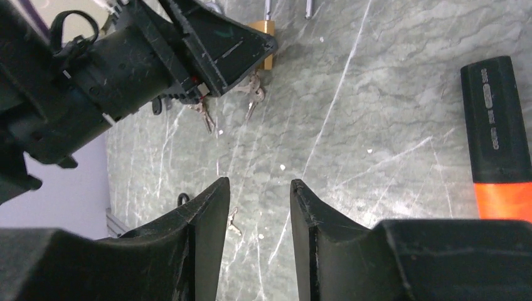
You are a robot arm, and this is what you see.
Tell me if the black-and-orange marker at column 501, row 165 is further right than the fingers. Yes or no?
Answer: Yes
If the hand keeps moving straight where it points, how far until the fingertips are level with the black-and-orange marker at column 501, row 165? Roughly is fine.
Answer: 1 centimeter
